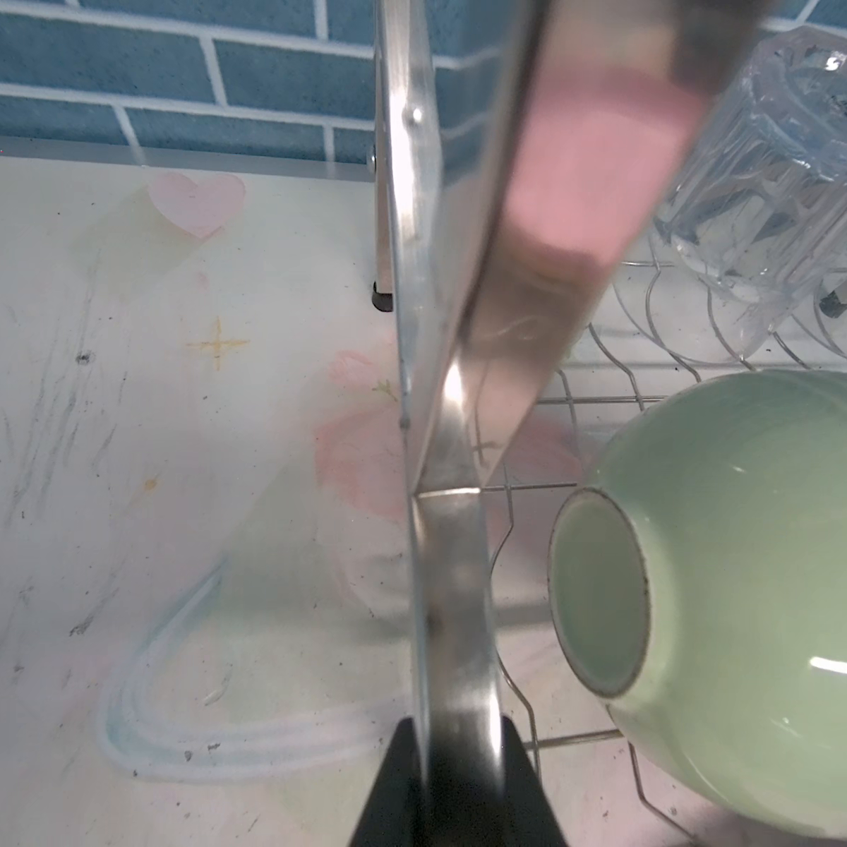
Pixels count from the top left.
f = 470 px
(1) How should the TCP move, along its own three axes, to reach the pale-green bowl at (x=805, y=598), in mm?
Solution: The gripper should go 67 millimetres right, 26 millimetres up and 7 millimetres forward.
